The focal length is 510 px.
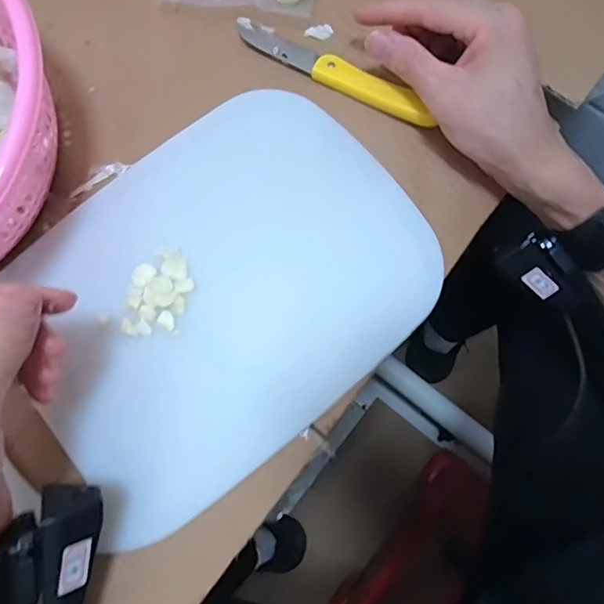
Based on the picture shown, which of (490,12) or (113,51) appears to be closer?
(490,12)

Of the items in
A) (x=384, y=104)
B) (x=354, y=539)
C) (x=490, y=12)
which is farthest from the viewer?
(x=354, y=539)

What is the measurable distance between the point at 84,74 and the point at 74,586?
345 mm

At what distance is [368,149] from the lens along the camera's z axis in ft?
1.179

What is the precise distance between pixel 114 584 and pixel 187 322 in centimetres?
16.1

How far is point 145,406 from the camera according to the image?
322 millimetres

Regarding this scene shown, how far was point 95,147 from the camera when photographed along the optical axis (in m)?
0.373

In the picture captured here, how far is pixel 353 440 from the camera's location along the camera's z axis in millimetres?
1081

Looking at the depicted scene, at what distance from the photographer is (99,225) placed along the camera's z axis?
0.349 meters

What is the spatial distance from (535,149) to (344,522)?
0.884 m

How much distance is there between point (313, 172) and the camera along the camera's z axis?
1.182ft

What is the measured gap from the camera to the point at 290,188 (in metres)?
0.358

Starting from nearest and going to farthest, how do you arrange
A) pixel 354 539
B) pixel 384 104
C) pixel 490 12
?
pixel 490 12
pixel 384 104
pixel 354 539

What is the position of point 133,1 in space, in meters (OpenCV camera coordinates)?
(-0.134, -0.239, 0.403)

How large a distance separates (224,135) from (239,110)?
0.071 ft

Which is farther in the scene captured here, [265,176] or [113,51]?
[113,51]

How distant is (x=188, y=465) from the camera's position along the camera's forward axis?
31.5cm

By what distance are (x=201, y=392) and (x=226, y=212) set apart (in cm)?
12.2

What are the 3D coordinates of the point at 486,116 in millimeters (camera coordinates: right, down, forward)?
(116, -117, 314)

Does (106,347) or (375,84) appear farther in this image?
(375,84)

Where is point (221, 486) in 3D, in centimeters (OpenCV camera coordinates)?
(-4.9, 11.2, 31.2)

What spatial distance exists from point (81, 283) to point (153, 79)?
0.170 meters

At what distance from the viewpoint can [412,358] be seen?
106.8 centimetres
